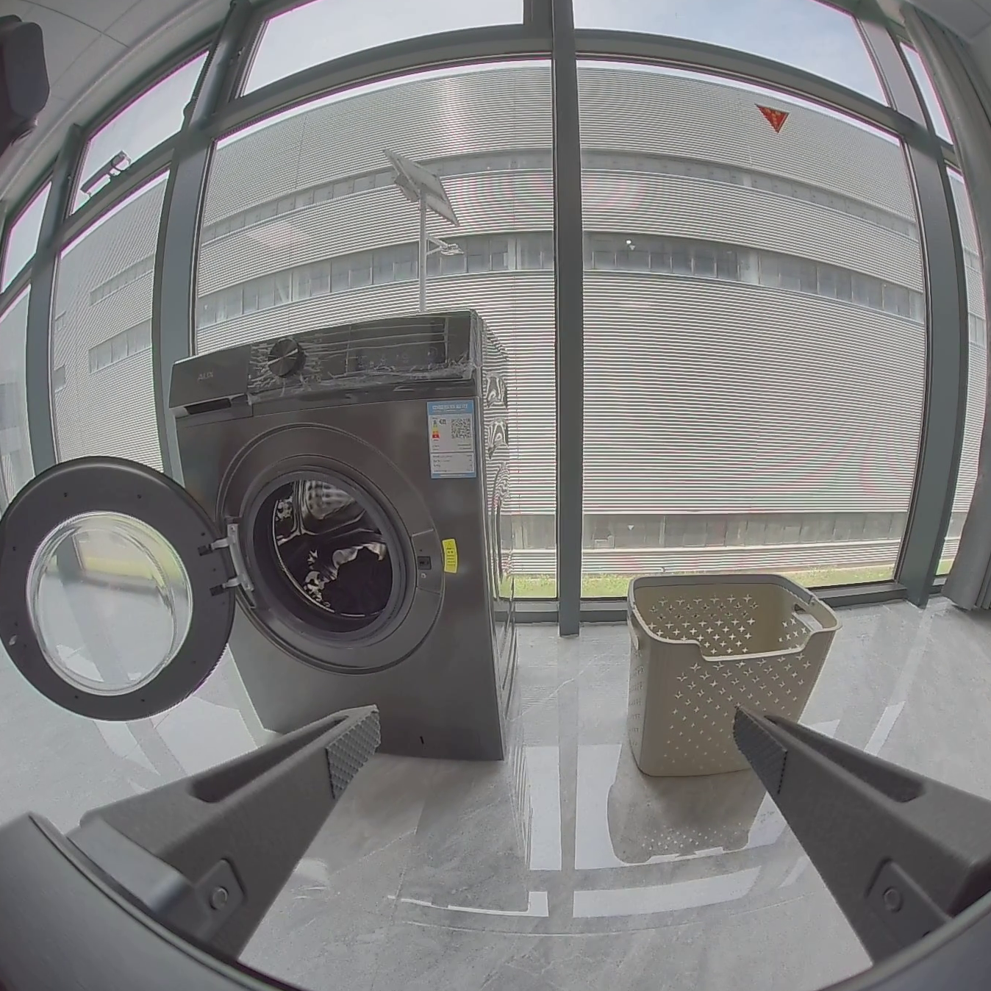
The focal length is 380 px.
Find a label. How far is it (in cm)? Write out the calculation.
Position in the image: (450, 420)
Edge pixels: (450, 400), (453, 477)
Apparent size = √((453 − 450)² + (477 − 400)²) = 77 px
Real size ≈ 10.7 cm
Depth = focal length × real size ÷ apparent size = 380 × 10.7 ÷ 77 = 52.8 cm
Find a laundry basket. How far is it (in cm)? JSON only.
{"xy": [719, 643], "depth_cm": 81.3}
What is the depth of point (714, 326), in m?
1.03
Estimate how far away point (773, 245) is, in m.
0.94
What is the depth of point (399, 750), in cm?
69.7
